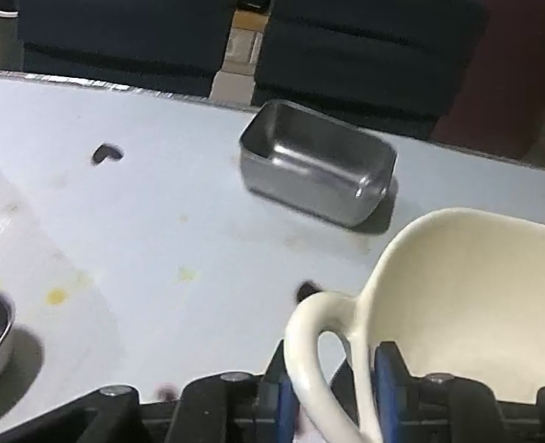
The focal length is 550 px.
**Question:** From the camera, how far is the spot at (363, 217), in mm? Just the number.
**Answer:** 481

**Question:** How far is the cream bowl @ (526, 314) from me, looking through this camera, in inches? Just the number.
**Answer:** 8

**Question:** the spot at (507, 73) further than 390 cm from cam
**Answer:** no

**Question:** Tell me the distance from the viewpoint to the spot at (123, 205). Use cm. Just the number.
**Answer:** 45

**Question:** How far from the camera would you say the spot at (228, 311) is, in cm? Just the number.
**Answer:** 40

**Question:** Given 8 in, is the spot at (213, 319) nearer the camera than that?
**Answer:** no

